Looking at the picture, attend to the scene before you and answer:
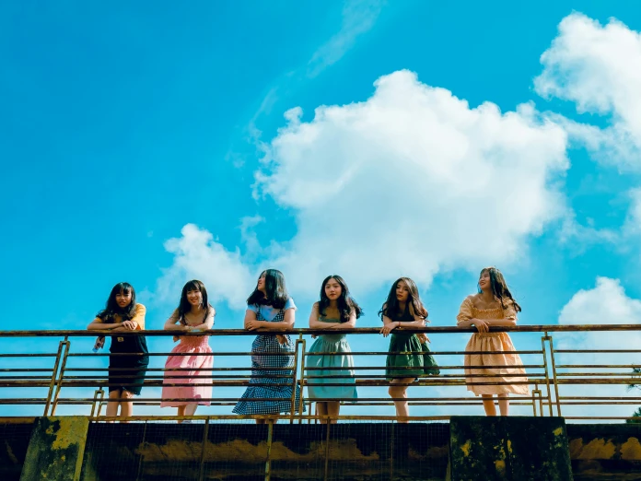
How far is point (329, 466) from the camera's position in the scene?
7.19m

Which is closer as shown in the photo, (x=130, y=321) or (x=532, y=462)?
(x=532, y=462)

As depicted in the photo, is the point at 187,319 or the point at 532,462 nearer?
the point at 532,462

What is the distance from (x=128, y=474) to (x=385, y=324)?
10.4ft

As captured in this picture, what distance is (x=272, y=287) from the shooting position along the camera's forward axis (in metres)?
8.16

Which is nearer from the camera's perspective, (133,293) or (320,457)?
(320,457)

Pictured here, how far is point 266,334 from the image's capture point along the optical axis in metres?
7.98

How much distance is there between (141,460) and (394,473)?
2.65 metres

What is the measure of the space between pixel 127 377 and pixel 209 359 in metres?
0.99

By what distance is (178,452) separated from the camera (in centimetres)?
735

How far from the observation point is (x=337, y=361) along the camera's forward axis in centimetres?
778

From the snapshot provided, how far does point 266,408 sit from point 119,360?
1.88 metres

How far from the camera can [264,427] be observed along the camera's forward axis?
7.33 metres

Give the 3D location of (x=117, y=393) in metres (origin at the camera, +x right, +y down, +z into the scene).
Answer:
(-2.34, 1.76, 8.05)

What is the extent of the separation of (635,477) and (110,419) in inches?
214

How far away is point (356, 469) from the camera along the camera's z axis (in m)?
7.15

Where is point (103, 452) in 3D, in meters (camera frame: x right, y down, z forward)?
(-2.29, 2.25, 7.39)

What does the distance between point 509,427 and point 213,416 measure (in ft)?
10.0

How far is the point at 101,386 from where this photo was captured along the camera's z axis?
7.75 meters

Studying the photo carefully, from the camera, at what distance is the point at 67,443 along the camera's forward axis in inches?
287

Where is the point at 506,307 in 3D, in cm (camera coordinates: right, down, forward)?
(214, 77, 799)
